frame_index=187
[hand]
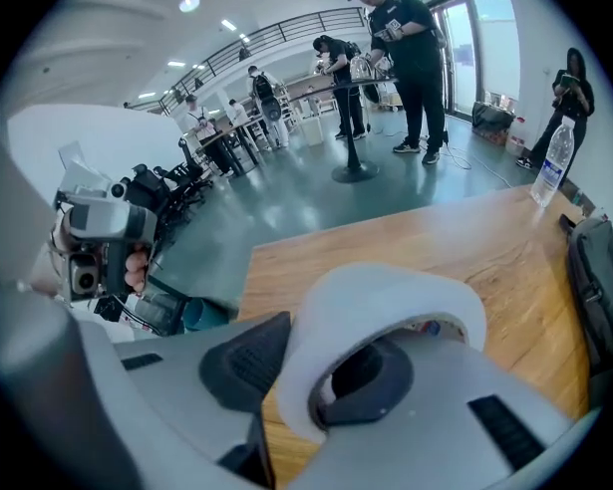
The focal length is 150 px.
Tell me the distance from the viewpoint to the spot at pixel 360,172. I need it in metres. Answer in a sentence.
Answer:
The camera is 1.219 m from the spot at pixel 360,172.
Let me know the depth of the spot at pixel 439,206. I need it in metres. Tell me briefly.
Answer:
Roughly 0.218 m from the viewpoint.
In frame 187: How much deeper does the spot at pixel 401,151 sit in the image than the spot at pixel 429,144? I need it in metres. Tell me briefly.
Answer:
Around 0.229 m, I think.
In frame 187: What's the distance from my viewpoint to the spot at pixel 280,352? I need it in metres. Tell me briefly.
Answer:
Maybe 0.086 m.
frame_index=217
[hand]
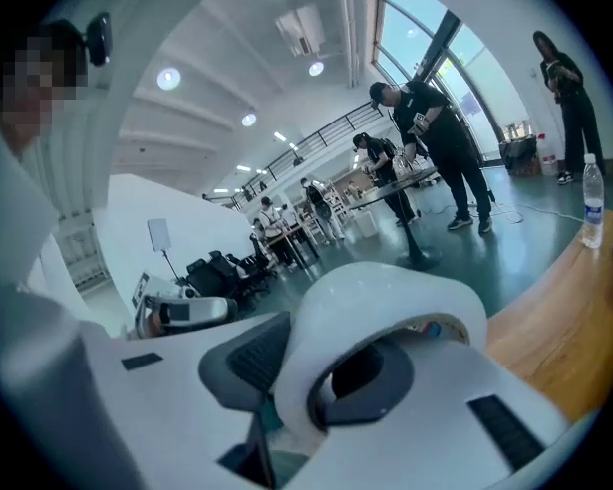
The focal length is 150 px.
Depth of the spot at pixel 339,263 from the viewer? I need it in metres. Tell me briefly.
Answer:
2.274 m or so.
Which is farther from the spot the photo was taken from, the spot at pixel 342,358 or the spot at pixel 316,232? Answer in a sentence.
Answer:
I'd go with the spot at pixel 316,232.
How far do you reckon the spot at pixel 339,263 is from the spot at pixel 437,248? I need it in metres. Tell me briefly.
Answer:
Straight line: 1.359 m.
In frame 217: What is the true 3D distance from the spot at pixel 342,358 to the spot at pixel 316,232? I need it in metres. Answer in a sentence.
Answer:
It's about 3.649 m.
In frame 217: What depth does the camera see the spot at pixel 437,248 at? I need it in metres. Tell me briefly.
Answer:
About 1.121 m from the camera.
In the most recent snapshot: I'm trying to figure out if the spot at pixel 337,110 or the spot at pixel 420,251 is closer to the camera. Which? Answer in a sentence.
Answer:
The spot at pixel 420,251 is in front.
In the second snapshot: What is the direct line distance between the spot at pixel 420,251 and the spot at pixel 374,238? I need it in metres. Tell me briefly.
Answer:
Around 1.018 m.
